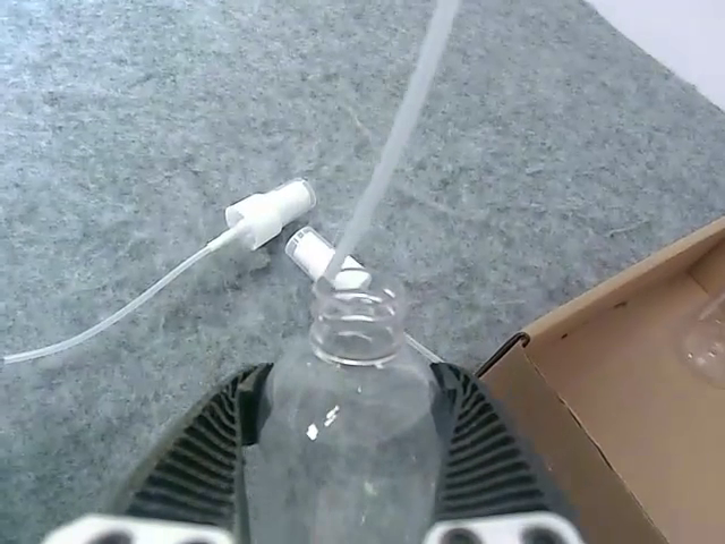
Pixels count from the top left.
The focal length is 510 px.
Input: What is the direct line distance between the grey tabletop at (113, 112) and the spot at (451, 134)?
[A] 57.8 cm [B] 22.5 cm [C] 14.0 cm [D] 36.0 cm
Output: [B]
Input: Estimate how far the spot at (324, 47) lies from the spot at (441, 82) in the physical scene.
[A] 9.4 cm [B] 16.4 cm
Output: [A]
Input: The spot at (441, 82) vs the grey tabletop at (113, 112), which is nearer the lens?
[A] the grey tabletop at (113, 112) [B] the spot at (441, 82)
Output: [A]
